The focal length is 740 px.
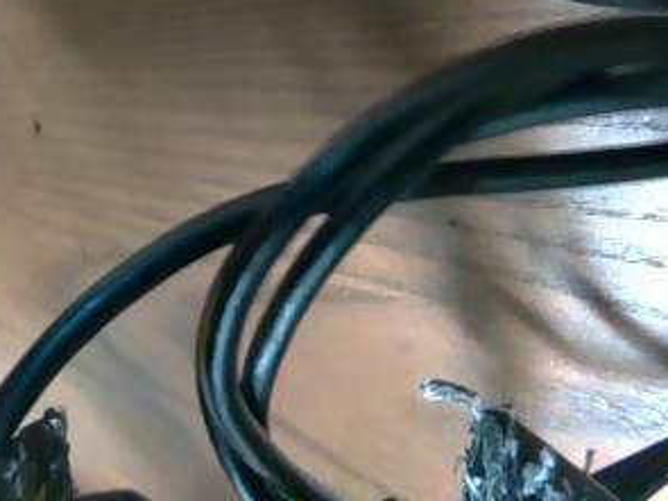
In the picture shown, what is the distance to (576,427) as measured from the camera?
0.157 metres

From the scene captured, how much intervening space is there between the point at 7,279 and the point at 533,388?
0.263 meters

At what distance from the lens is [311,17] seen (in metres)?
0.146

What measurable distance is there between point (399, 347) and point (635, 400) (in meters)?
0.053

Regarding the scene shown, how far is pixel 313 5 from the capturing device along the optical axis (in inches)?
5.65

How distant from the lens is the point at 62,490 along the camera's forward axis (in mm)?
96

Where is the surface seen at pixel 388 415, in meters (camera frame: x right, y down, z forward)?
(0.013, 0.043, 0.196)

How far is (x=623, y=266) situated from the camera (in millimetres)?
132

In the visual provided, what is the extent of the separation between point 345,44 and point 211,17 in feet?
0.123

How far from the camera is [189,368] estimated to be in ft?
0.846

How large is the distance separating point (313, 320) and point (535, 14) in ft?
0.339

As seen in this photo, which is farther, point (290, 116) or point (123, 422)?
point (123, 422)

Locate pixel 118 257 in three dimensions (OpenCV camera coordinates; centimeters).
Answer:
(-7.5, 0.2, 24.9)

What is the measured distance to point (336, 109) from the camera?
0.504 feet

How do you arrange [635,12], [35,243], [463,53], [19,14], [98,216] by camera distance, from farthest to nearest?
[35,243] → [98,216] → [19,14] → [463,53] → [635,12]

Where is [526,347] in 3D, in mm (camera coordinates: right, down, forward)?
(38, 20, 155)

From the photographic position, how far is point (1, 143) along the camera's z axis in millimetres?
266

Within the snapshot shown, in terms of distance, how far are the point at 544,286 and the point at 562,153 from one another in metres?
0.036

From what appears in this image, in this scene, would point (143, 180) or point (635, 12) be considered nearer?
point (635, 12)

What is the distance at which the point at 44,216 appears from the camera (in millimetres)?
272

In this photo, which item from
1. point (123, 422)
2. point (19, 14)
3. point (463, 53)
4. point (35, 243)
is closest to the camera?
point (463, 53)

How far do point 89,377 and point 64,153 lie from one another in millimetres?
131
